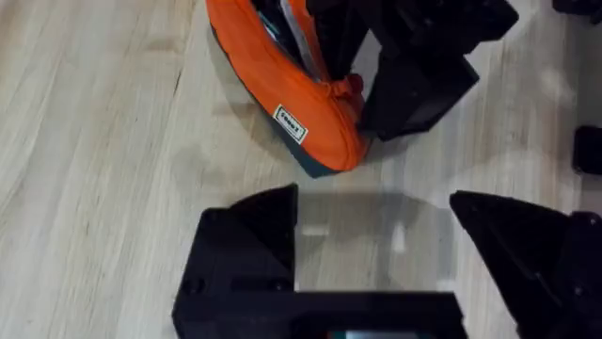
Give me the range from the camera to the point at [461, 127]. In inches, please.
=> 13.6 in or so.
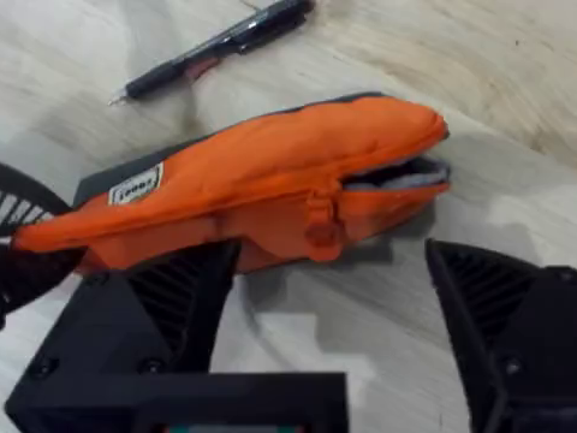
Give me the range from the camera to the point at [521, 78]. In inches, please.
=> 9.9 in or so.
